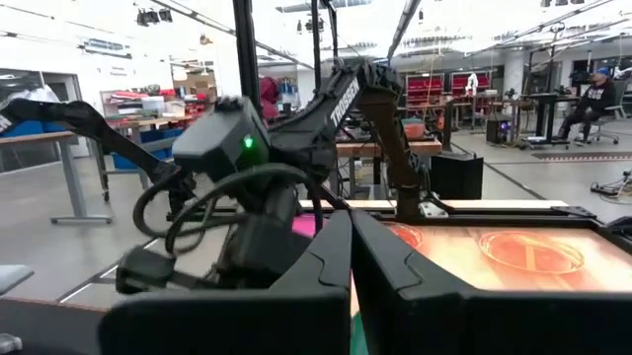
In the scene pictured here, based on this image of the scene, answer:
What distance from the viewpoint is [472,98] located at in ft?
17.066

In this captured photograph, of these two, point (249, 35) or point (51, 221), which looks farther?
point (51, 221)

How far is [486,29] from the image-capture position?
4938mm

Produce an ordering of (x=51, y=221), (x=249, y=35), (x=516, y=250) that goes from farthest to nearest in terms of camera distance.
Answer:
(x=51, y=221) > (x=249, y=35) > (x=516, y=250)

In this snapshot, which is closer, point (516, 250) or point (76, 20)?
point (516, 250)

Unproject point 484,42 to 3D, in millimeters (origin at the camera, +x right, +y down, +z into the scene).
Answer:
(2674, -2114, 5012)

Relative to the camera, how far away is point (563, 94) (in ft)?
16.162

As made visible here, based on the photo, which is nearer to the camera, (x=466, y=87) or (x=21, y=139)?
(x=21, y=139)

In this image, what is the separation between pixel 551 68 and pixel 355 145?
184.79 inches

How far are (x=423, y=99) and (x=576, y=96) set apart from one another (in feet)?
7.492

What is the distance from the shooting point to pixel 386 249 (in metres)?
0.076

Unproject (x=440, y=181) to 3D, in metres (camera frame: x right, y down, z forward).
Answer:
(1.009, 0.040, 2.558)

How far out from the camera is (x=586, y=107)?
4.735m

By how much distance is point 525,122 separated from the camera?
518.5 centimetres

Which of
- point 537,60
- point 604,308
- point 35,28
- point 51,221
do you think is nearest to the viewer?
point 604,308

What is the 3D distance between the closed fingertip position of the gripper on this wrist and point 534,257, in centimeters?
60.3

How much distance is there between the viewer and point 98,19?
4.801m

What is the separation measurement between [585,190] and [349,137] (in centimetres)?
256.9

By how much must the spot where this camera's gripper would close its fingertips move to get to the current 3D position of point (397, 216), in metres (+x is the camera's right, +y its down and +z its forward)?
(0.184, 0.075, 0.646)

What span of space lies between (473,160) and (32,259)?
12.152 feet

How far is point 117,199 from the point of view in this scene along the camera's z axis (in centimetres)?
412.9

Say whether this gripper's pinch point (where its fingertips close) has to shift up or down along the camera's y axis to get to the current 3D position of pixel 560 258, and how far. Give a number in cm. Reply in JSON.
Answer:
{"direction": "down", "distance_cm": 12.4}

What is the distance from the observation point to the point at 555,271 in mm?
516

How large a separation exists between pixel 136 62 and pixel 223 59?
1.354 meters

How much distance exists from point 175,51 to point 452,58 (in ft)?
14.757

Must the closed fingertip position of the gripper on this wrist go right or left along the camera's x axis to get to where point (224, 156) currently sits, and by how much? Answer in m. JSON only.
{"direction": "left", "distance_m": 0.081}

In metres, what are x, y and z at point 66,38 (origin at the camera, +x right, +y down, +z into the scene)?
(-3.659, -2.039, 4.689)
